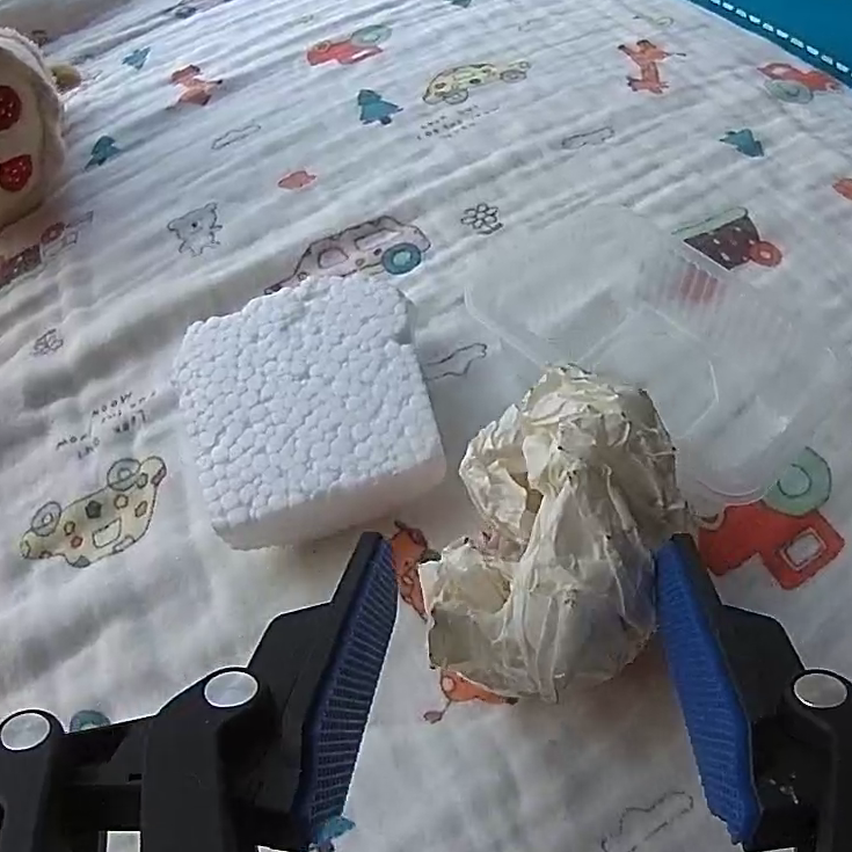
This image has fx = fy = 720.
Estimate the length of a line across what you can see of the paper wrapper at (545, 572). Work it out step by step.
Actual size ≈ 6.0 cm
Opposite edges: (498, 692), (620, 388)
Apparent size = √((620 - 498)² + (692 - 388)²) = 328 px
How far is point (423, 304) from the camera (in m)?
0.211
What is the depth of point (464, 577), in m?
0.126
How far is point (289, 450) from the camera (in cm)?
15.4
